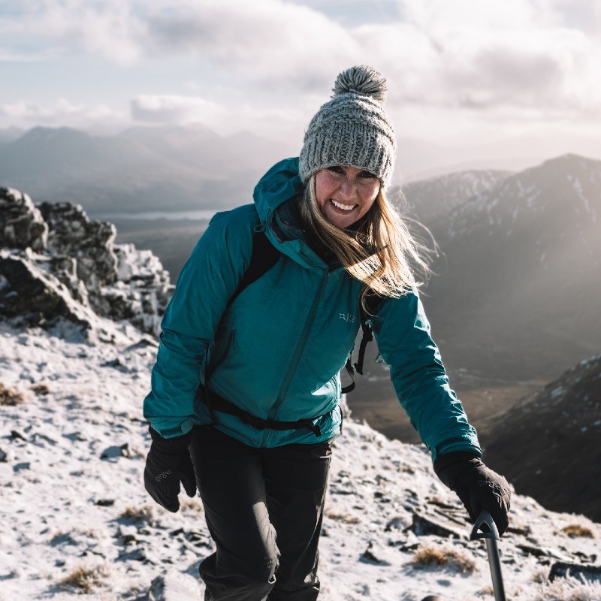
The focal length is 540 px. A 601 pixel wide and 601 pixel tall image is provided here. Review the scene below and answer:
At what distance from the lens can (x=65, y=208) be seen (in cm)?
2806

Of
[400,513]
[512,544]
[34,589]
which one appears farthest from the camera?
[400,513]

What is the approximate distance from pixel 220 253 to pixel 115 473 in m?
7.30

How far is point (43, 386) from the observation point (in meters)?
12.7

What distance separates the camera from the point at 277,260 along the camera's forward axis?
343cm

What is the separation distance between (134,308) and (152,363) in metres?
7.11

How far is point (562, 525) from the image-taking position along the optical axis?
12.2 m

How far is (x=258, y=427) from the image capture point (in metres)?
3.71

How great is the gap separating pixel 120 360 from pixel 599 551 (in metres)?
13.7

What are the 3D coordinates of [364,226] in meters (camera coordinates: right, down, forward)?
(0.47, -0.54, 3.94)

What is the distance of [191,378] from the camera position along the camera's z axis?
347cm

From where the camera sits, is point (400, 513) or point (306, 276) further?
point (400, 513)

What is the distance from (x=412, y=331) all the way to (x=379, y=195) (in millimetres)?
1016

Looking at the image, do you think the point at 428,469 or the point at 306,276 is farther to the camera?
the point at 428,469

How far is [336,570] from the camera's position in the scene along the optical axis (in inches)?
272

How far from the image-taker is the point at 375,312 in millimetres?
3816

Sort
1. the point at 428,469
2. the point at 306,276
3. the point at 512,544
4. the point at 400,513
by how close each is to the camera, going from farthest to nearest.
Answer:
the point at 428,469 → the point at 400,513 → the point at 512,544 → the point at 306,276

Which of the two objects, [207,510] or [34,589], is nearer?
[207,510]

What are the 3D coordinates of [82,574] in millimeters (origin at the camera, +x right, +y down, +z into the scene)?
(-2275, 2854, 5586)

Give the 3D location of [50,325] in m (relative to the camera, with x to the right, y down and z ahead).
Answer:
(-8.42, 0.85, 18.06)

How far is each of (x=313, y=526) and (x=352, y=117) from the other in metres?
3.02

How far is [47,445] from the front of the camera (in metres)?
9.63

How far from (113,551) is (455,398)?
4.97 metres
